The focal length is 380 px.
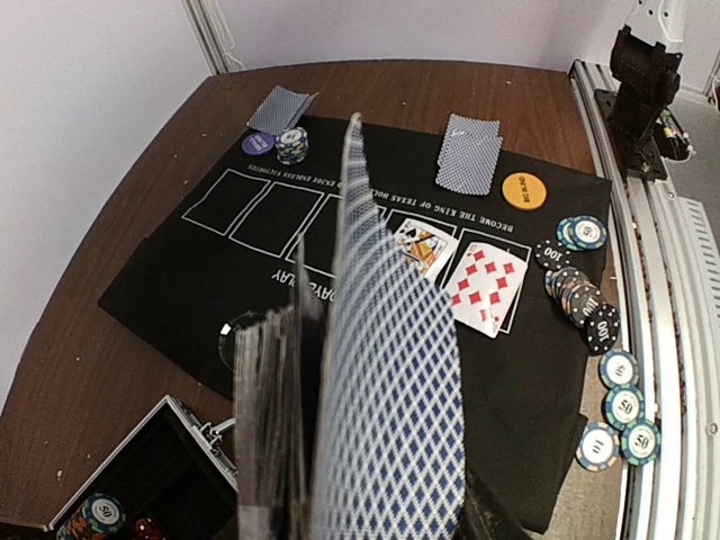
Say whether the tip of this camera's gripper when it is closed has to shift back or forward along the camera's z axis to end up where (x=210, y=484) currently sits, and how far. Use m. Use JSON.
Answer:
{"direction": "forward", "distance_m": 0.163}

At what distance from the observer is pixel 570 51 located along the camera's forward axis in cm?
52.2

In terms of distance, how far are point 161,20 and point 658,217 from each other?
2.804 ft

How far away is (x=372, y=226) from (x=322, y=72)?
2.064 feet

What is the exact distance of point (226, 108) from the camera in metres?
0.578

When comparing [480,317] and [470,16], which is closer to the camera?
[480,317]

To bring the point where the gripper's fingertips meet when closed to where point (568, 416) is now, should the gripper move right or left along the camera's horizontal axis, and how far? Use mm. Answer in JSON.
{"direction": "right", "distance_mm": 150}

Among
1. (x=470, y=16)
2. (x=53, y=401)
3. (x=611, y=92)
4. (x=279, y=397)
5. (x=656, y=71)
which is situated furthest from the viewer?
(x=470, y=16)

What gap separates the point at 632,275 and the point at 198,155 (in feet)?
1.920

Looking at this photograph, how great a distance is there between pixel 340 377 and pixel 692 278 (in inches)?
16.26

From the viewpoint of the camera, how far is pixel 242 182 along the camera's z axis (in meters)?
0.444

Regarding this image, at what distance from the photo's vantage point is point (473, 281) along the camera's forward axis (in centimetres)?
32.6

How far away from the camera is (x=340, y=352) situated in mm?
63

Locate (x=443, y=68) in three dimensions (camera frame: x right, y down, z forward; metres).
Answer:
(0.120, -0.351, 0.550)

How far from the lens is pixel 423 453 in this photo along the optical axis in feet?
0.225

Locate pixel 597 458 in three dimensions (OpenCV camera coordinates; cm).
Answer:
(17.6, 13.8, 23.5)

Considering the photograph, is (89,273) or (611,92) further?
(611,92)

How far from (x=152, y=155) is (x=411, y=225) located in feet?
1.544

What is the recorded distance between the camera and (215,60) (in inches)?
26.84

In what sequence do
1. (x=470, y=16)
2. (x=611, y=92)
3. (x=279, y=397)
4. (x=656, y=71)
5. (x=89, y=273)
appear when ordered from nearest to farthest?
(x=279, y=397) → (x=656, y=71) → (x=89, y=273) → (x=611, y=92) → (x=470, y=16)

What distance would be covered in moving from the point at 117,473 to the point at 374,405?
329 millimetres

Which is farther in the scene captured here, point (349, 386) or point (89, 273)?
point (89, 273)

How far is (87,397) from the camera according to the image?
0.323 meters

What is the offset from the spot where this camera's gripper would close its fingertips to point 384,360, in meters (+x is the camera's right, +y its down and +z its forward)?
(0.002, -0.037, -0.022)

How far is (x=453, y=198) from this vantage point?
0.386 metres

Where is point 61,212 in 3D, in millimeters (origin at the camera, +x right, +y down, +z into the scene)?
(-458, -102, 425)

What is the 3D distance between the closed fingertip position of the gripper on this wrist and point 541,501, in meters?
0.200
